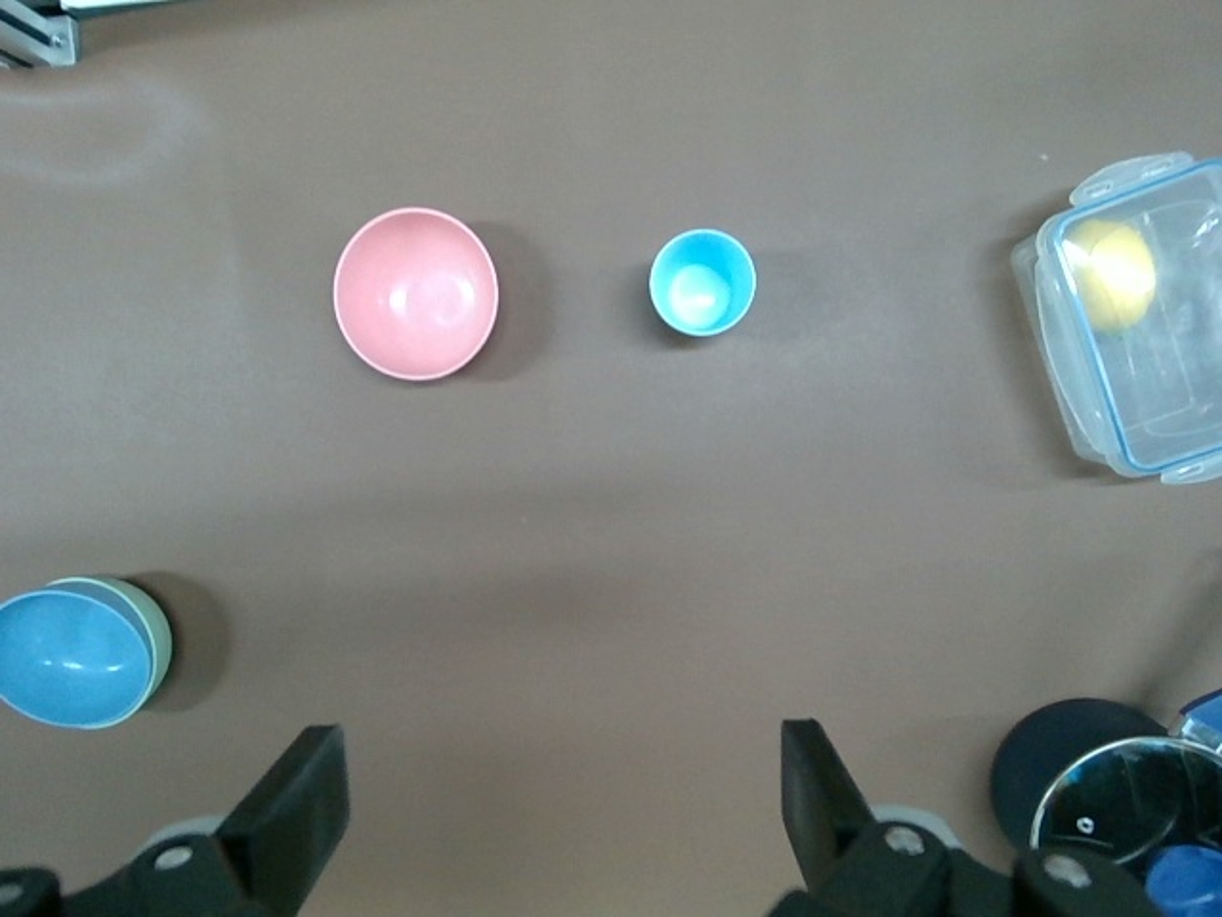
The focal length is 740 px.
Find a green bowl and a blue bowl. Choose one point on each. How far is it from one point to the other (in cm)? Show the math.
Green bowl: at (155, 623), depth ≈ 64.8 cm
Blue bowl: at (73, 660), depth ≈ 66.0 cm
Offset across the image ≈ 8.9 cm
Depth offset = 66.0 - 64.8 = 1.2 cm
Straight-line distance = √(offset across the image² + depth offset²) = √(8.9² + 1.2²) = 9.0 cm
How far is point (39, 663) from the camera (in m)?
0.65
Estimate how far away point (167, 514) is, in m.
0.68
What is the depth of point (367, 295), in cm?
61.5
